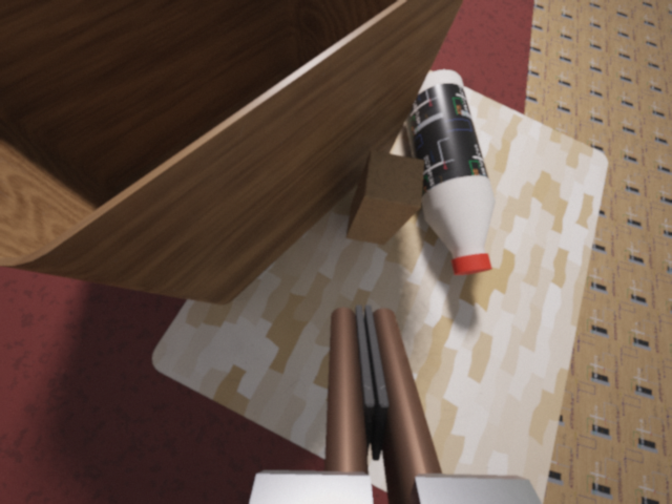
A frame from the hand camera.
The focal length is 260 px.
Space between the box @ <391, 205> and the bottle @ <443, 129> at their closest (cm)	3 cm
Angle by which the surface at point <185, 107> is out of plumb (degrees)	0 degrees
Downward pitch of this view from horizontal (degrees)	74 degrees
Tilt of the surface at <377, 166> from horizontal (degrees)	0 degrees
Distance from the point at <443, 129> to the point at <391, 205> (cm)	11 cm
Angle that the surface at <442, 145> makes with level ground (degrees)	35 degrees
